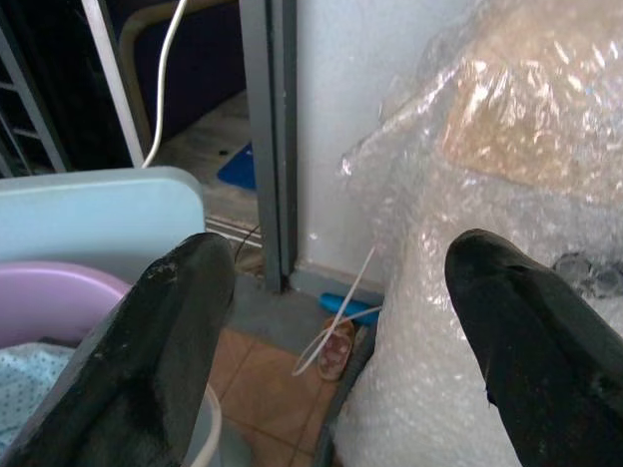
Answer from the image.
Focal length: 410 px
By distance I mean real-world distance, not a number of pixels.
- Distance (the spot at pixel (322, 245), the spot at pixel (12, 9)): 83.3cm
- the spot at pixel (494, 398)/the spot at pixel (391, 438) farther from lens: the spot at pixel (391, 438)
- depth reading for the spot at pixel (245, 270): 98.0cm
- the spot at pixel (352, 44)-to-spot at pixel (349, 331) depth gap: 23.9cm
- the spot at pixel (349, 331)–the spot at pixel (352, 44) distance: 55.9cm
